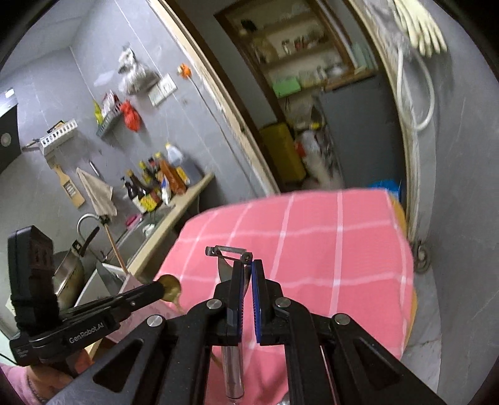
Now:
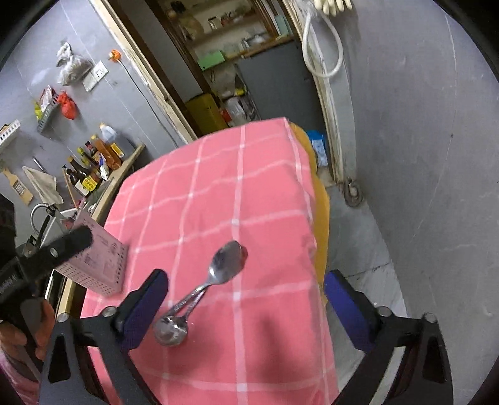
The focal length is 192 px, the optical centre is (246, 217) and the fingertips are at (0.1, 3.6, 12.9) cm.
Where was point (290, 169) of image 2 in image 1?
[397, 286]
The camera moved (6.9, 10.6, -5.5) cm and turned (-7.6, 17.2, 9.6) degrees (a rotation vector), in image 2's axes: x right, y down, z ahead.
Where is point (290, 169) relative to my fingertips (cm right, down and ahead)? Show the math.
Match in image 1: (397, 286)
Lens distortion: too large to triangulate
Depth by eye ~ 29.0 cm
Right of the camera ~ 6.9 cm
Down from the camera ~ -7.5 cm
From the fingertips = (right, down, depth) - fingertips = (6.9, -7.5, 29.0) - (0.1, 3.6, 12.9) = (6.8, -11.1, 16.1) cm
Between the fingers? no
